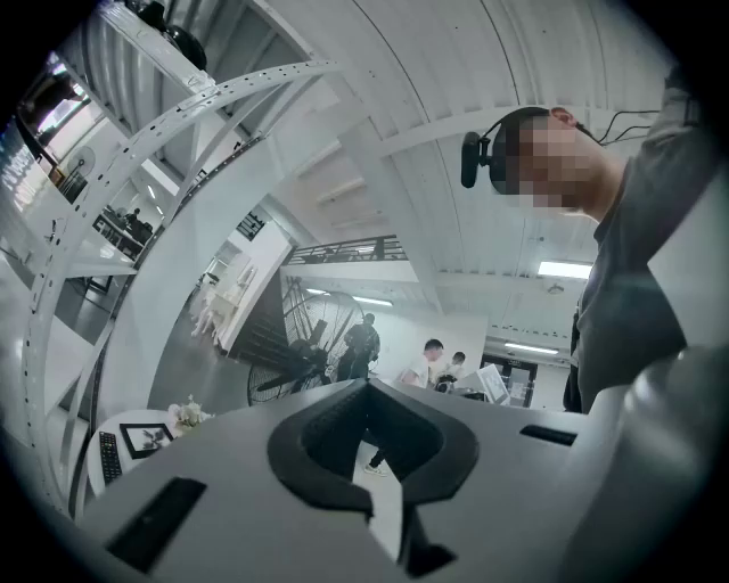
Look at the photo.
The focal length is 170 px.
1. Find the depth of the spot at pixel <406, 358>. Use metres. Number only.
3.33
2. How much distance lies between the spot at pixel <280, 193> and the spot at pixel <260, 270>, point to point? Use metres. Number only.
3.72
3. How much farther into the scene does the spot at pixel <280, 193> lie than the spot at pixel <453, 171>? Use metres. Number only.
3.58
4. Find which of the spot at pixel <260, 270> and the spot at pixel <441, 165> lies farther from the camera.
spot at pixel <260, 270>
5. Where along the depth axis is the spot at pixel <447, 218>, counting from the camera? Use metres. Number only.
1.80
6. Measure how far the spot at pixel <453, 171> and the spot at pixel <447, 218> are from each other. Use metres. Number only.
0.57
